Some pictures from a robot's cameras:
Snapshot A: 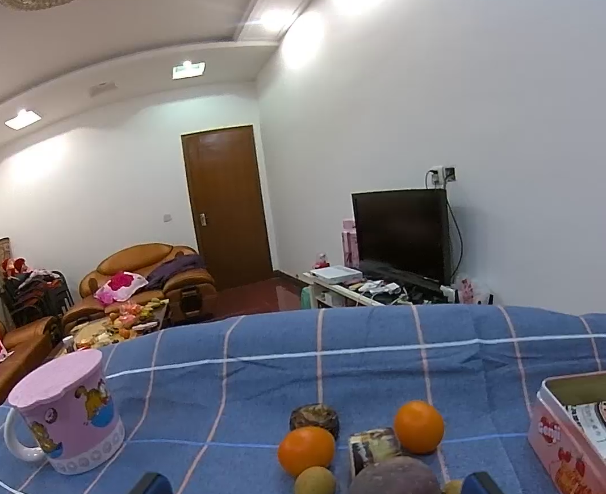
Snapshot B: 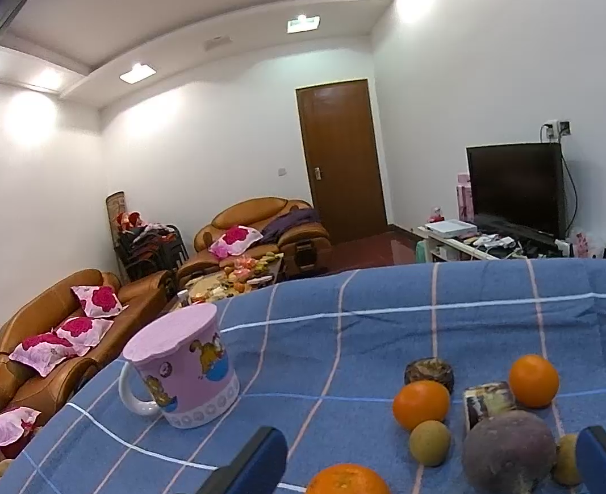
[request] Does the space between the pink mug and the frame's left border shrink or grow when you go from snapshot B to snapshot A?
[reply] Shrink.
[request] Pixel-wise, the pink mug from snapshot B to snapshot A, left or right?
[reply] Left.
